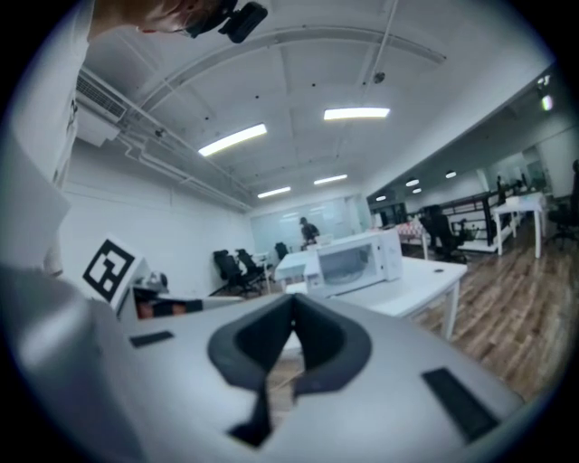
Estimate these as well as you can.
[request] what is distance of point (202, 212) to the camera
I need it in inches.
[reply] 131.7
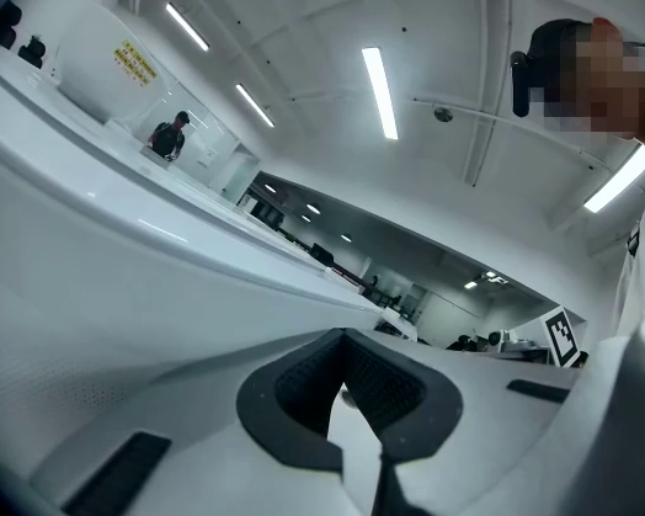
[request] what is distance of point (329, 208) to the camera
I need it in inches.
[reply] 210.9
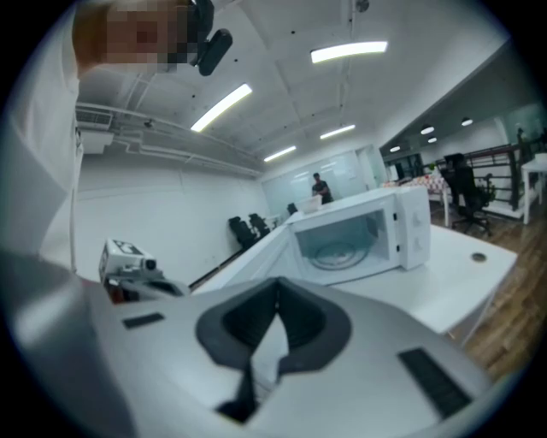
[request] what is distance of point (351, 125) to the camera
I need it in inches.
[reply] 133.7
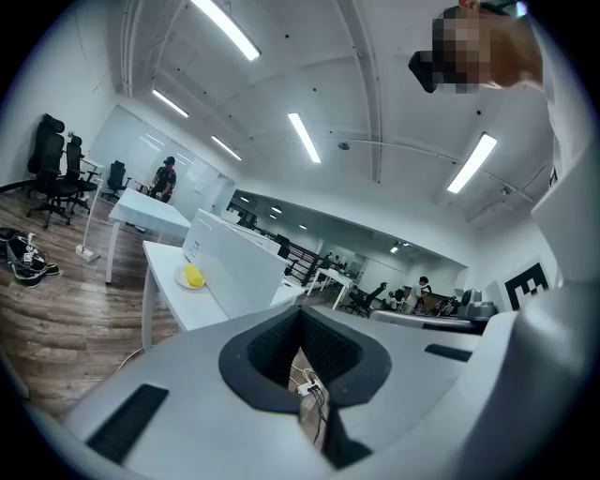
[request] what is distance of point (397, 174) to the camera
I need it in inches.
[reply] 109.9
